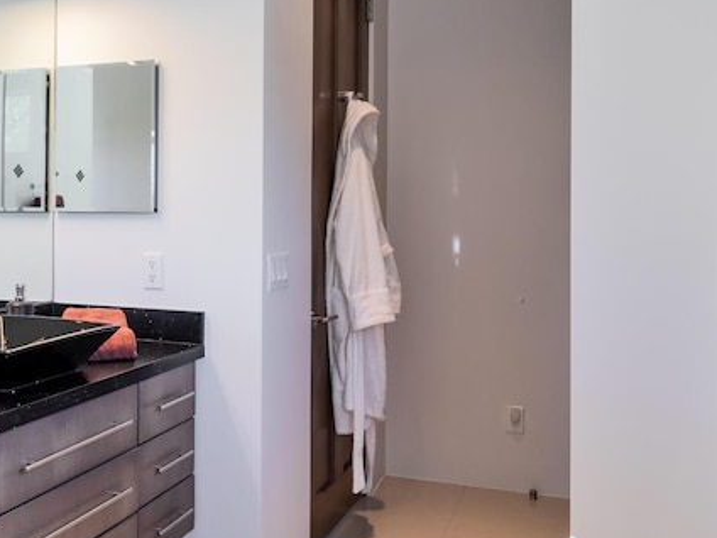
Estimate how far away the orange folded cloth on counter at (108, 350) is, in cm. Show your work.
Opposite edges: (63, 312), (136, 357)
Real size ≈ 24.2 cm
Apparent size = sqrt((136 - 63)^2 + (357 - 312)^2) = 86 px
Focal length ≈ 760 px
Depth = focal length * real size / apparent size = 760 * 24.2 / 86 = 213.9 cm
